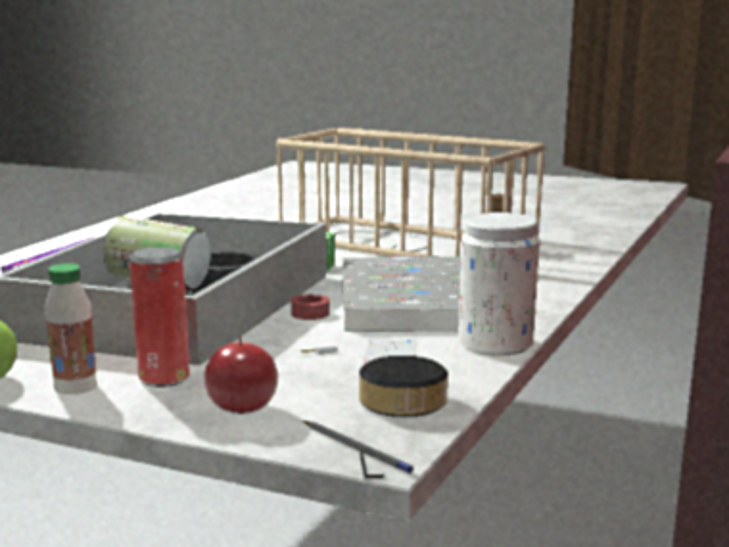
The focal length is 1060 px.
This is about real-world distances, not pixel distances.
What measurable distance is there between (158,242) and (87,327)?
0.731 feet

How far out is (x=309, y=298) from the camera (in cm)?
130.3

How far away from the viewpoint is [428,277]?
4.444ft

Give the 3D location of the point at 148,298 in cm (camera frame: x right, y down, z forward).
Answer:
(-21.0, 2.4, 102.3)

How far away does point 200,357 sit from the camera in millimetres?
1114

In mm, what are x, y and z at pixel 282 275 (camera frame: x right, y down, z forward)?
(-101, 3, 1313)

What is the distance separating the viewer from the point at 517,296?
1.125 metres

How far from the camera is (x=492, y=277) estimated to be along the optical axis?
1.119 meters

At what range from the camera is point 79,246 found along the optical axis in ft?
4.352

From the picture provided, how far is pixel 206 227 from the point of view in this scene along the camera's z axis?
1.494 metres

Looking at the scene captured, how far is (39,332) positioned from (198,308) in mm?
208

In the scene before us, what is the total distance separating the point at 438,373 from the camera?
0.993m

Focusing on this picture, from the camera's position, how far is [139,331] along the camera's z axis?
1.039m

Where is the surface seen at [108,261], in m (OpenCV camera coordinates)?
(-0.306, -0.014, 1.252)

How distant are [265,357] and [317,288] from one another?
43.6 centimetres
